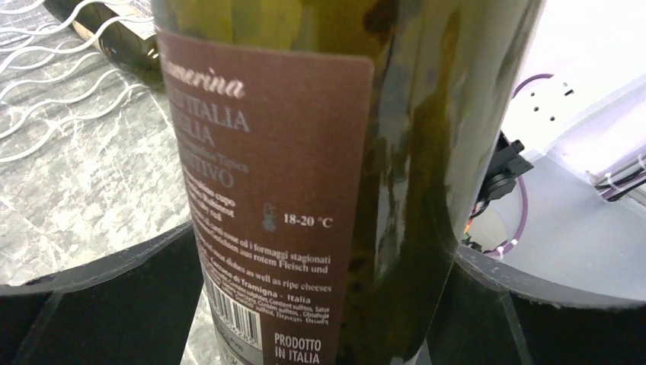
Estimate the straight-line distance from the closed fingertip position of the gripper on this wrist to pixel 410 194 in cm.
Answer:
8.9

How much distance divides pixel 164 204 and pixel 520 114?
0.41 meters

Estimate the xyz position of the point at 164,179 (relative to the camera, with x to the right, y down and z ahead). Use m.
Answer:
(-0.191, -0.006, 0.395)

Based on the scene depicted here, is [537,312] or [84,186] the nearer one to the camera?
[537,312]

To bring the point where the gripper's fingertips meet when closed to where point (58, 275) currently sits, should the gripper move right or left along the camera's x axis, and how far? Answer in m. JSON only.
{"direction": "left", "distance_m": 0.057}

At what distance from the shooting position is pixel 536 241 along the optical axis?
0.49m

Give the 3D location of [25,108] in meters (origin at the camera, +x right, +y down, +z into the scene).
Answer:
(-0.365, -0.094, 0.400)

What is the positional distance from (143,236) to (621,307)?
0.39 m

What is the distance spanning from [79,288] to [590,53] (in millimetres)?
423

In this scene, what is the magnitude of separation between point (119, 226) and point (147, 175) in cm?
7.1

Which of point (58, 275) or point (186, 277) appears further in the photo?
point (186, 277)

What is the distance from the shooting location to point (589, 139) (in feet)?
1.94

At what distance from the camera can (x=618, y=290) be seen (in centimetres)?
48.0

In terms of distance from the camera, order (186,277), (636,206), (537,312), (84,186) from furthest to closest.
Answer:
(636,206) > (84,186) > (186,277) > (537,312)

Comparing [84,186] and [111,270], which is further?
[84,186]

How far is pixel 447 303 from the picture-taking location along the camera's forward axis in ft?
0.34

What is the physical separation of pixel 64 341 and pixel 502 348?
90 millimetres

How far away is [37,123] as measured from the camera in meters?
0.39

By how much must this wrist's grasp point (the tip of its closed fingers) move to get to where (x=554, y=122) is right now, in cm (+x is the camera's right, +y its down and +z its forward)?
(23.7, -8.0, 17.4)

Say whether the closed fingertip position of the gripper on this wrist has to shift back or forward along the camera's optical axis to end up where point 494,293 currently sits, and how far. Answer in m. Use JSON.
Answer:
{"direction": "back", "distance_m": 0.072}

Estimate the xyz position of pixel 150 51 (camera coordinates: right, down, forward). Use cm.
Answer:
(-22.0, -17.1, 41.7)

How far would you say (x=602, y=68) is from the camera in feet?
1.00

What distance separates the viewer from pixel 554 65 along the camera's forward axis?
0.55 metres

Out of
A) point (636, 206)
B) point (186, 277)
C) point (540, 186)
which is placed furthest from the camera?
point (636, 206)

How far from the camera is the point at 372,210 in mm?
63

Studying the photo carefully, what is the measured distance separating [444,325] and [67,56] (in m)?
0.58

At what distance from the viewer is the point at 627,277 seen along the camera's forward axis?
49.8 centimetres
